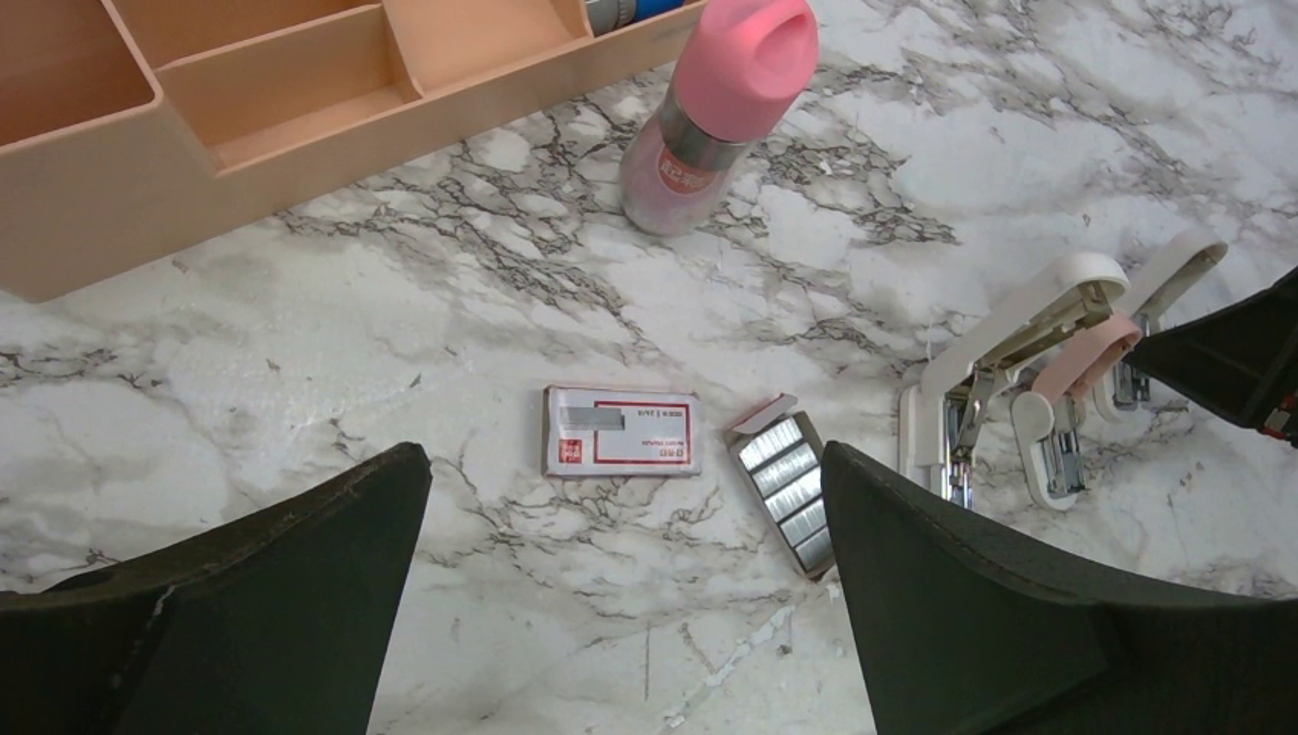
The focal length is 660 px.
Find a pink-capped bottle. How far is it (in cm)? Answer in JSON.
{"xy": [746, 68], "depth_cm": 20.5}
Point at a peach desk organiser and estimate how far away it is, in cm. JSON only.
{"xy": [136, 175], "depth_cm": 21.3}
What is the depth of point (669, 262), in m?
0.33
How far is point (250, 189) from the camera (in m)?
0.25
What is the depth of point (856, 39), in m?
0.39
